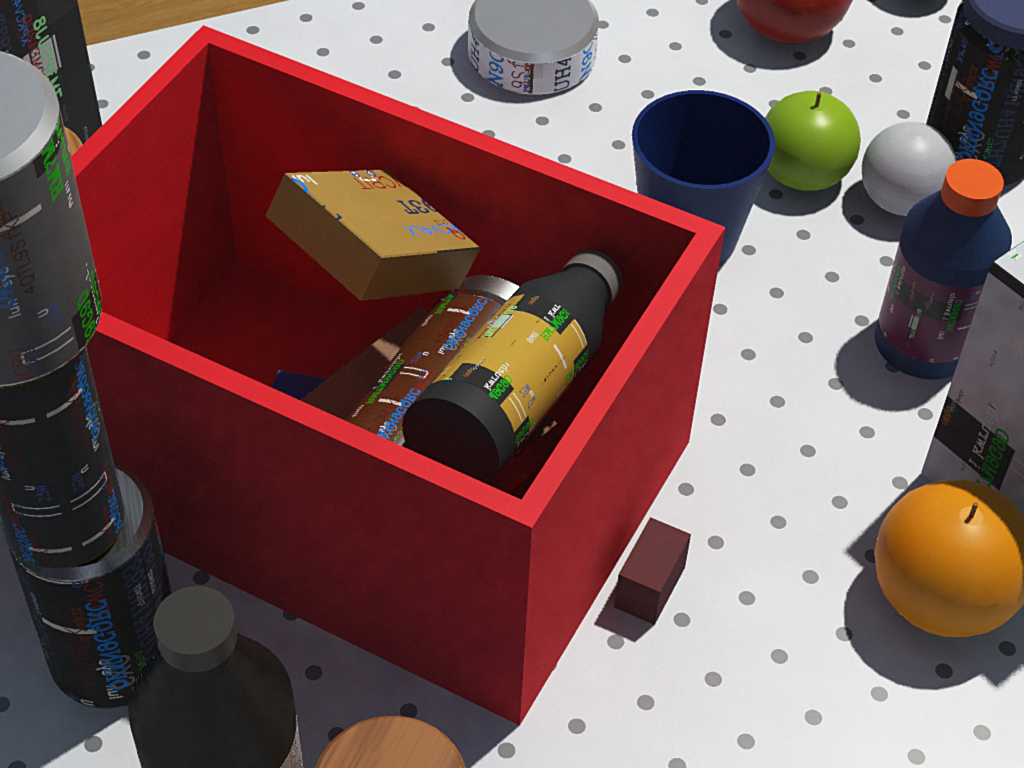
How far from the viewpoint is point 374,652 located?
0.913 meters

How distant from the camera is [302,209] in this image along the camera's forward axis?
2.863ft

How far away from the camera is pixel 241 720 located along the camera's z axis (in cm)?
70.7

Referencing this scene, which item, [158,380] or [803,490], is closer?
[158,380]

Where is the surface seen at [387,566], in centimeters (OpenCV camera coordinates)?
(-5.8, 8.5, 84.4)

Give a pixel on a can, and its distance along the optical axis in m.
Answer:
(533, 43), 1.161 m

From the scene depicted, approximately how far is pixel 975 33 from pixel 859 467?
27.0 centimetres

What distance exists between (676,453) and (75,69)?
16.17 inches

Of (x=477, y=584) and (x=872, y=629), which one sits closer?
(x=477, y=584)

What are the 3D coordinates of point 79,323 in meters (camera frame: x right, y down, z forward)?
(-0.163, -0.023, 0.688)

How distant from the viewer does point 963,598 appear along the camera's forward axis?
881mm

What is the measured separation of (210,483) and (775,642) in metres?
0.296

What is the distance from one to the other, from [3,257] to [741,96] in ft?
2.151

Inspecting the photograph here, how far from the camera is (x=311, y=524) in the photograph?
0.851 meters

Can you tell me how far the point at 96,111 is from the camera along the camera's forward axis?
1.086 m

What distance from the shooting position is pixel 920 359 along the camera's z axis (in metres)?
1.027

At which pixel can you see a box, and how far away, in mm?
[371, 233], 863 mm

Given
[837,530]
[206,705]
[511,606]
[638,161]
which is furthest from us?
[638,161]

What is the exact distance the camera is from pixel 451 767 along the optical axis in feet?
2.516
